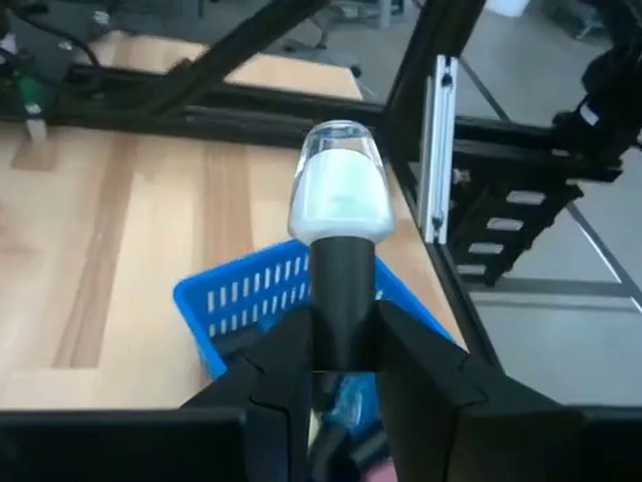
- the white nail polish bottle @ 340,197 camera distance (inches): 4.1
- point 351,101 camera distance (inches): 18.0
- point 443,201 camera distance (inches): 14.6
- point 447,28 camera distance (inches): 13.8
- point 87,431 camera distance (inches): 1.3
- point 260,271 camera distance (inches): 9.4
